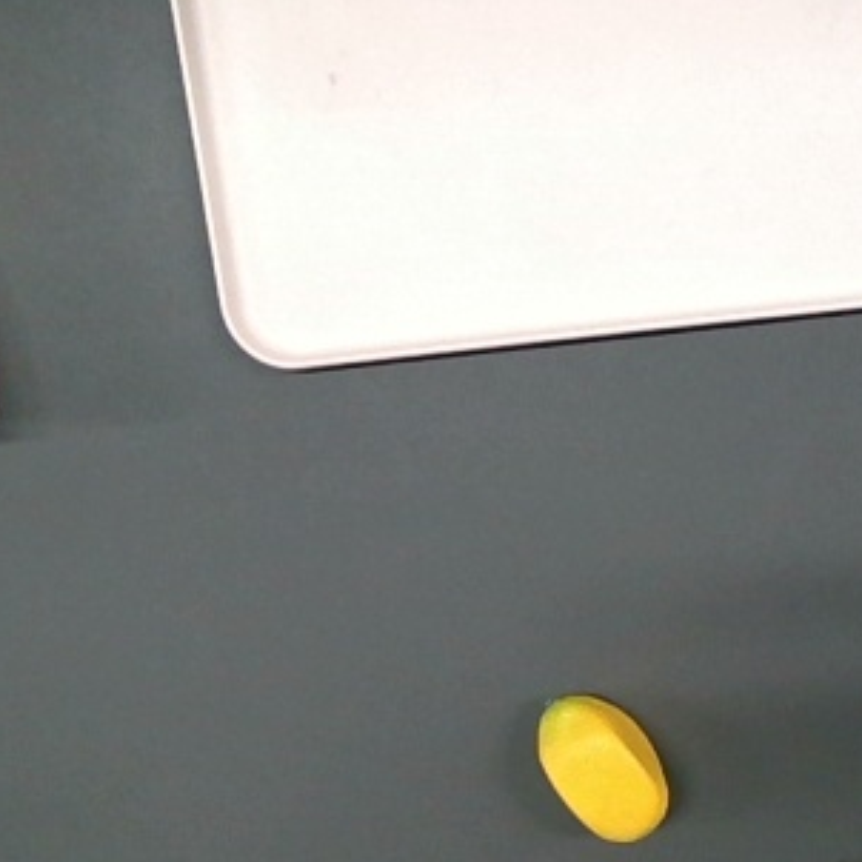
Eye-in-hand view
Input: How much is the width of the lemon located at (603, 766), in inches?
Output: 2.3 inches, roughly.
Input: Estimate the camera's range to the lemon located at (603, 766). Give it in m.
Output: 0.564 metres, roughly.
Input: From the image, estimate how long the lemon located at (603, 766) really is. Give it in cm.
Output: It's about 8.3 centimetres long.
